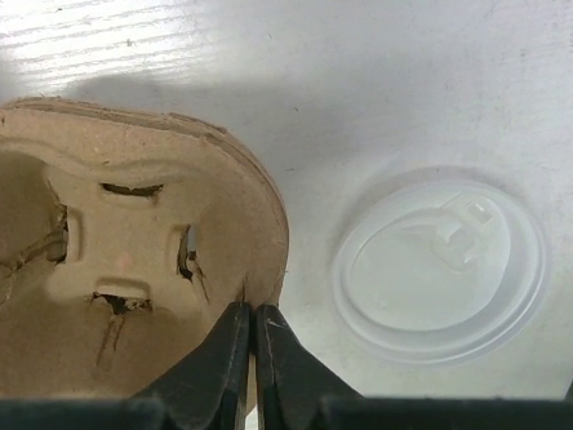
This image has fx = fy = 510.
the spot at pixel 14,366 z-depth (inches): 6.1
closer to viewer the spot at pixel 472,417 vs the spot at pixel 251,89: spot at pixel 472,417
the spot at pixel 76,71 distance from viewpoint (inches): 7.2
